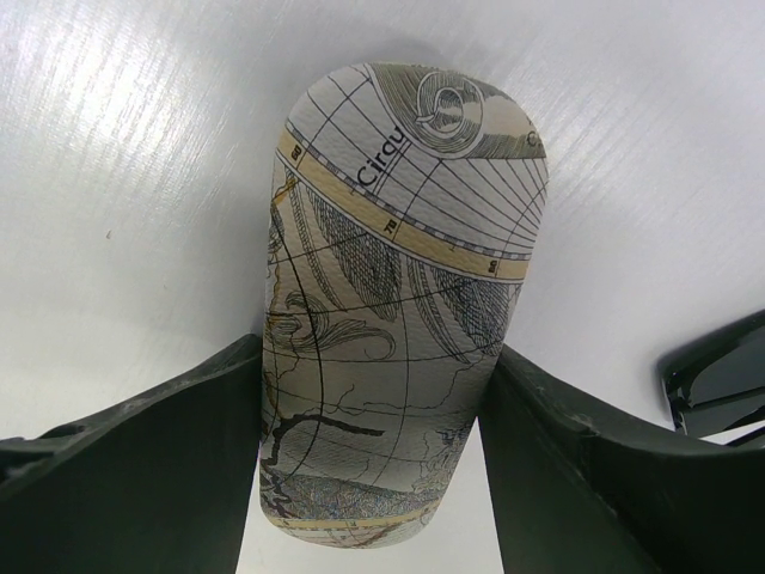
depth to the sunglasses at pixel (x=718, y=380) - 17.2 cm.
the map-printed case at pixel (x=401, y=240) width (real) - 5.8 cm.
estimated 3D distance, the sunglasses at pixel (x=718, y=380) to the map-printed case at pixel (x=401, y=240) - 14.8 cm.
